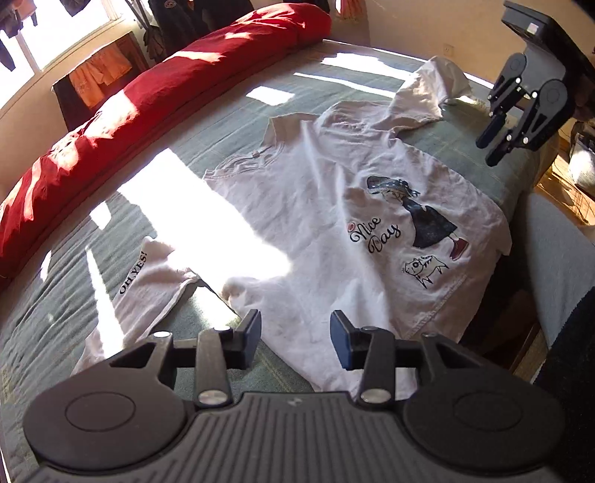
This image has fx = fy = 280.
depth from camera for point [446, 464]
Measure in centimetres.
About 3cm
Need depth of point [300, 284] from the camera. Measure in centimetres.
About 35cm
Is point [391, 281] nearer to the camera than point [356, 163], or the other way round?
Point [391, 281]
From point [277, 277], how far is point [216, 41], in centimetres?
About 102cm
How far is point [300, 284] away from point [446, 464], in centimetres?
About 32cm
Distance from camera to point [216, 41]: does it exceed 60cm? Answer yes or no.
Yes
Could you estimate how much farther point [277, 277] is from the camera than point [512, 392], in centimetres?
About 32cm
